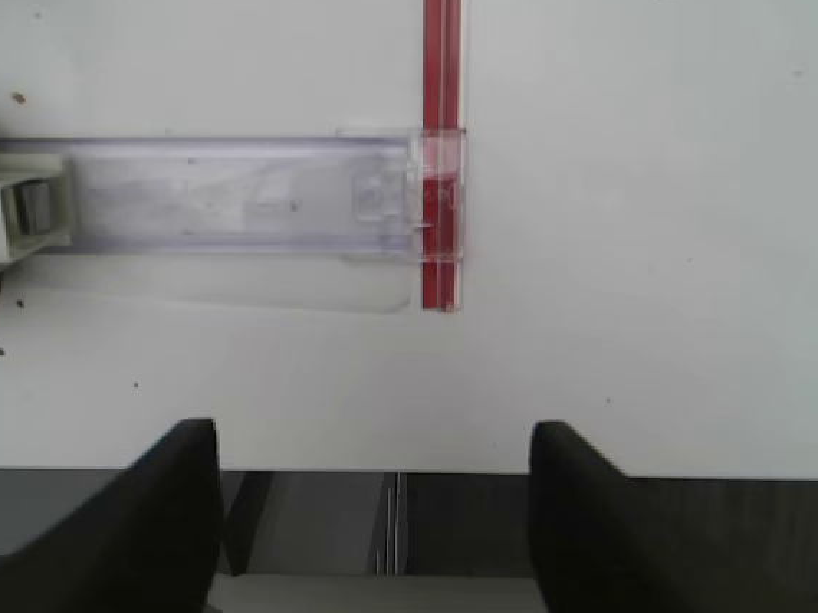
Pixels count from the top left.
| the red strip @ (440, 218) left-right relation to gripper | right |
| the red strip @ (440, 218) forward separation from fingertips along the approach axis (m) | 0.097 |
